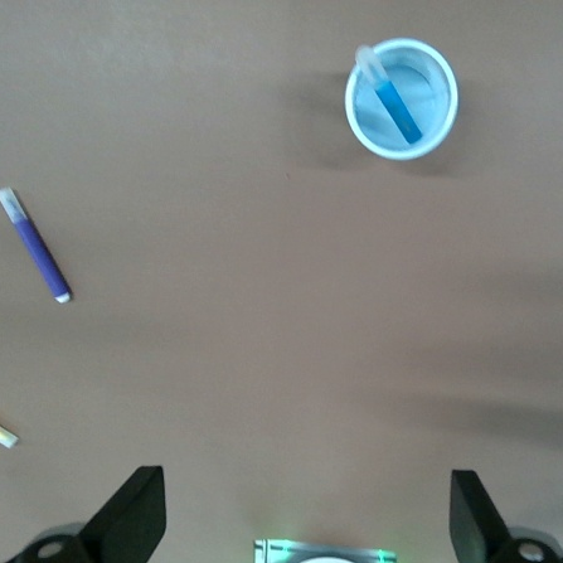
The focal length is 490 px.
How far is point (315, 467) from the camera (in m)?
0.624
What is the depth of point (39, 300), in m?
0.567
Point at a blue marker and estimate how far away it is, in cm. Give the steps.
Position in the image: (32, 239)
Endpoints: (3, 189), (67, 302)
Span in pixels = √((67 − 3)² + (302 − 189)²) = 130 px
Actual span ≈ 13.7 cm
Distance from the camera = focal length × actual span ÷ span in pixels = 490 × 13.7 ÷ 130 = 51.6 cm
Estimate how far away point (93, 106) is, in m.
0.496
